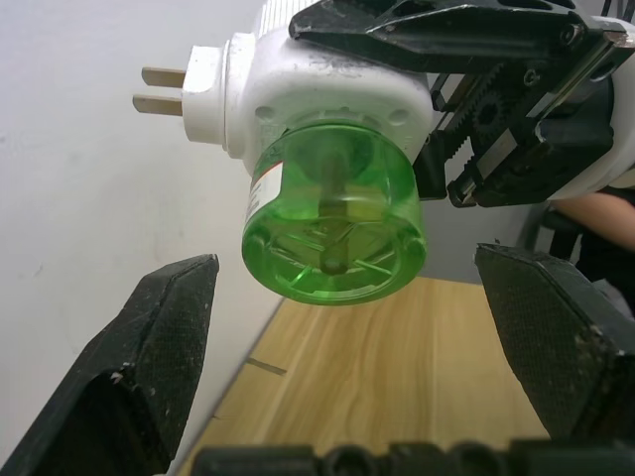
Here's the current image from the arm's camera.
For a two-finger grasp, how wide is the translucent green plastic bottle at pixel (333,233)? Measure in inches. 1.7 inches.
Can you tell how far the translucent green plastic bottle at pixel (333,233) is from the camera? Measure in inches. 3.8 inches.
